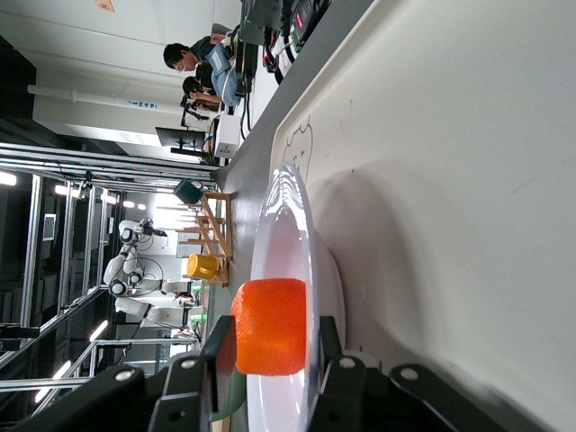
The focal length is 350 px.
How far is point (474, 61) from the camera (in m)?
0.122
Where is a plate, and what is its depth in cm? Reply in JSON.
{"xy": [289, 247], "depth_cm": 29.2}
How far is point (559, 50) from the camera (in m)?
0.093
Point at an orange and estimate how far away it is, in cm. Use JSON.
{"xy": [268, 306], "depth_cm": 22.0}
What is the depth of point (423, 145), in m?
0.147
